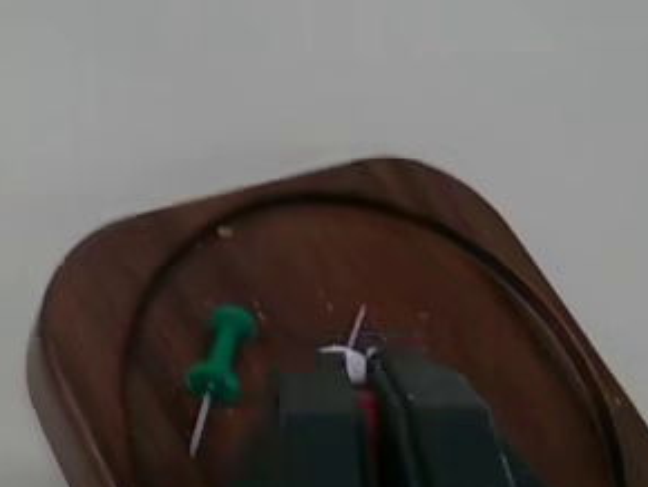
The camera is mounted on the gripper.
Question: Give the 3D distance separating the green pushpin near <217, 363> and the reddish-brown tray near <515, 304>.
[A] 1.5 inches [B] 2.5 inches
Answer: B

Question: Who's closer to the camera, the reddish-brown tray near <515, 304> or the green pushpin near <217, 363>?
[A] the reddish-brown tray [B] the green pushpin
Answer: B

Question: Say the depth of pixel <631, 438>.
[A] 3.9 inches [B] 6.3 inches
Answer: B

